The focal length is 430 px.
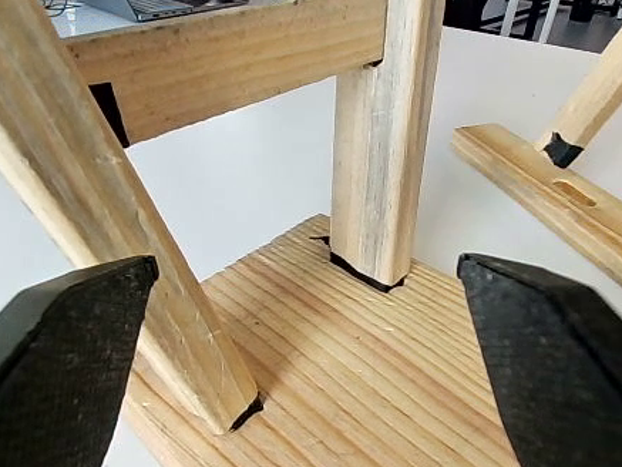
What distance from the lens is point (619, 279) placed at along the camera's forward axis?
23.5cm

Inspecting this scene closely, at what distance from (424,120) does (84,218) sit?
5.11 inches

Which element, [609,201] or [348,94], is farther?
[609,201]

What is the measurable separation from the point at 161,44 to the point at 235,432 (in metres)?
0.119

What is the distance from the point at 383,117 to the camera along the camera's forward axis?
16.6 cm

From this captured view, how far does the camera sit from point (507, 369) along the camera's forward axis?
0.258 ft

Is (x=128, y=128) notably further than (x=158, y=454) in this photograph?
No

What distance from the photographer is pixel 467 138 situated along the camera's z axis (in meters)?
0.345

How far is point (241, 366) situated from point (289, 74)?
93mm

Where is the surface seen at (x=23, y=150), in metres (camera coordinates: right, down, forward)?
(-0.052, -0.015, 0.077)

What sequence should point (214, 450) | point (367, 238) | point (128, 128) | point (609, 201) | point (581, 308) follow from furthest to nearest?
point (609, 201)
point (367, 238)
point (214, 450)
point (128, 128)
point (581, 308)

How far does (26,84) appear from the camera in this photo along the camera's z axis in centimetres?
7.5

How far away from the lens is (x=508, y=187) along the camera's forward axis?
0.306 metres

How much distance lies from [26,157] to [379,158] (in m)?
0.125

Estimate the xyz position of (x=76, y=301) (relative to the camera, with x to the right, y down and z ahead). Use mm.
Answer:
(-38, 11, 68)

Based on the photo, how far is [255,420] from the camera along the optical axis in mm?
146

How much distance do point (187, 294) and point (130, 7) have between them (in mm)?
794

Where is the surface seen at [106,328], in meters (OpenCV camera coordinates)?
(-0.037, 0.017, 0.076)

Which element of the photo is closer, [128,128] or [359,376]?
[128,128]

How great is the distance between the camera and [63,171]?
0.083m

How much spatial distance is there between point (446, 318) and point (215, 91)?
13.1 cm

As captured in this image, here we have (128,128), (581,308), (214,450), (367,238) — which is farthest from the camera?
(367,238)

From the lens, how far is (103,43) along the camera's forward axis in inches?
3.61
